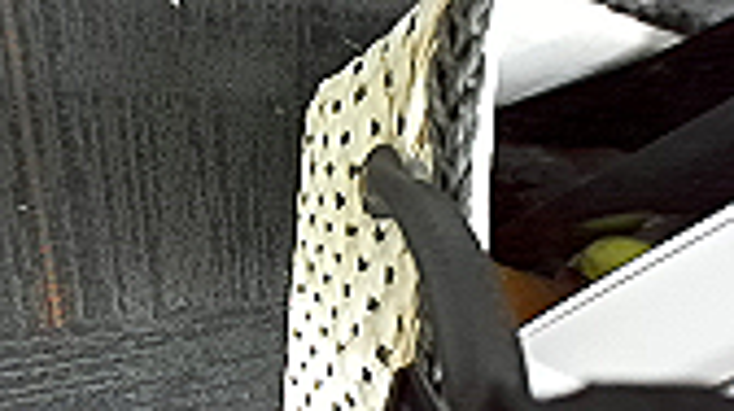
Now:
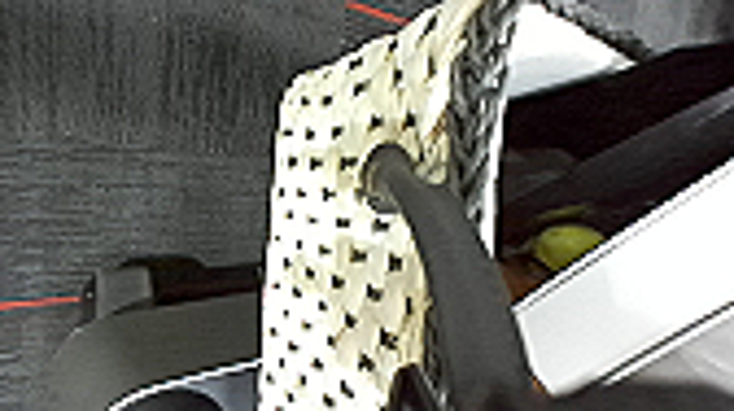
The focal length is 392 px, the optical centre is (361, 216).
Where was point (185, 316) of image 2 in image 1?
out of view
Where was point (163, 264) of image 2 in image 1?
out of view
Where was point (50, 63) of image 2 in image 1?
[145, 210]
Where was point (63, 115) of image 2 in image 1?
[170, 280]
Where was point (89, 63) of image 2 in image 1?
[197, 197]
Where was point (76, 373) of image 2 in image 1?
out of view
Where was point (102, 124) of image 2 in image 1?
[222, 279]
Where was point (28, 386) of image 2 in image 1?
out of view
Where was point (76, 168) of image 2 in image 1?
[193, 347]
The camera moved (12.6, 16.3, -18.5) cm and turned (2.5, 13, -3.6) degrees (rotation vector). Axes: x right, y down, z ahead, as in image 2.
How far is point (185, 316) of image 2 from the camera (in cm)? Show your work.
In image 1: out of view, so can't triangulate
Depth ≈ 37.7 cm
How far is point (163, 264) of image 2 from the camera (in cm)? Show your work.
In image 1: out of view, so can't triangulate
Depth ≈ 52.4 cm
